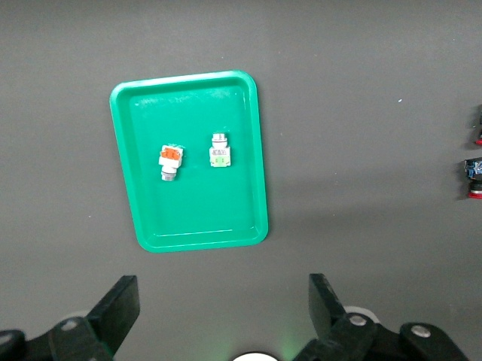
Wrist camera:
Can you tell how far the green tray near column 212, row 207 is from the camera? Measure in mm. It's 593 mm away.
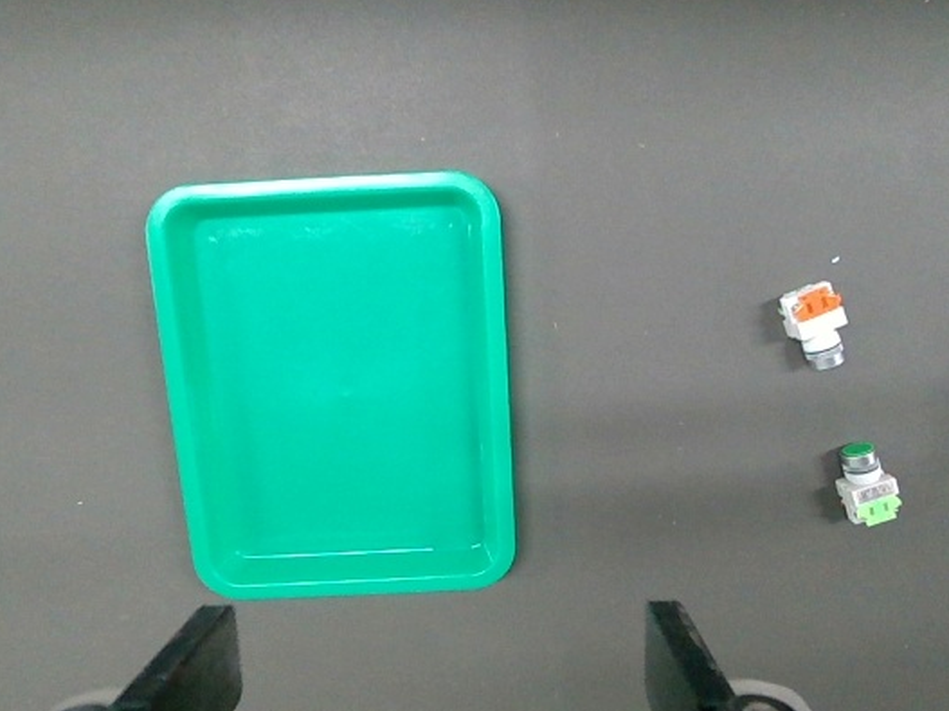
Can you tell how far the green tray near column 332, row 323 is from the camera? Measure in mm. It's 556 mm away.
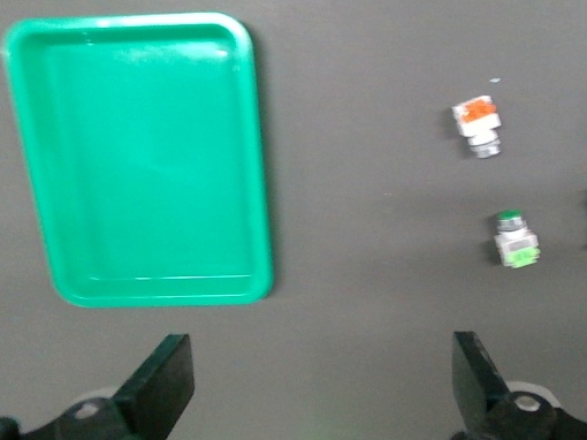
Can you tell how far the green tray near column 137, row 113 is from the camera? Measure in mm. It's 511 mm away.
